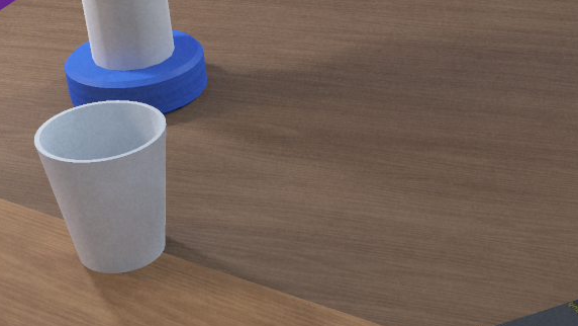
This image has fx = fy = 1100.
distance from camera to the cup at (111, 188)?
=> ~66.2cm
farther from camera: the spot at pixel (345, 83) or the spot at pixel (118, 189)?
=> the spot at pixel (345, 83)
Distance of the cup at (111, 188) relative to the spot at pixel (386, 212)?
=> ~19.2cm
